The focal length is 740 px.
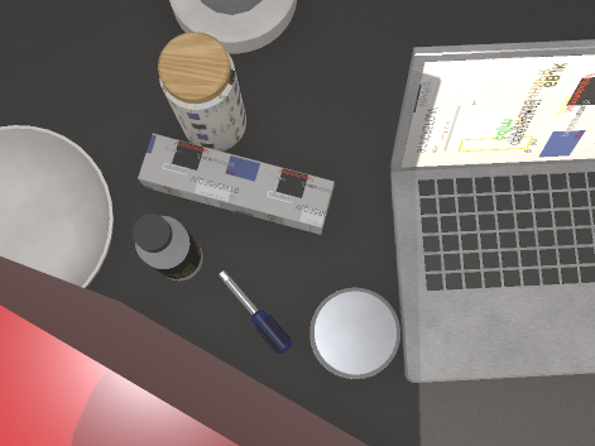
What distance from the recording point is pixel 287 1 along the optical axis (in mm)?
758

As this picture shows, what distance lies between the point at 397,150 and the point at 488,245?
132 millimetres

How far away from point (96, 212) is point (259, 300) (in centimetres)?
18.0

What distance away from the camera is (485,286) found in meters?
0.720

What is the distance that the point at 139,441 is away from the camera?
0.236 meters

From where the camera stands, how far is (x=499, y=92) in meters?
0.620

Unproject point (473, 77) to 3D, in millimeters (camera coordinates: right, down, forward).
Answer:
(142, -117, 599)

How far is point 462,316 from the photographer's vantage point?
71.6 cm

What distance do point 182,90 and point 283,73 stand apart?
0.186m

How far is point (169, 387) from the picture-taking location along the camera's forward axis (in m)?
0.283

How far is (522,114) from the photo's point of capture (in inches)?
25.73

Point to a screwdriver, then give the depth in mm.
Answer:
[260,320], 711 mm

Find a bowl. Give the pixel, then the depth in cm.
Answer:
[22,201], 75.1 cm

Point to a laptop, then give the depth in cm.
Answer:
(567, 201), 73.6 cm

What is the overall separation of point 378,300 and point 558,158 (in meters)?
0.232

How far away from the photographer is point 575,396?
0.711m

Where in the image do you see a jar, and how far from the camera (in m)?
(202, 90), 0.618 m

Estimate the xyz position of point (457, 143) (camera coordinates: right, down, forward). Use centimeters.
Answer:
(15.1, -7.5, 69.7)
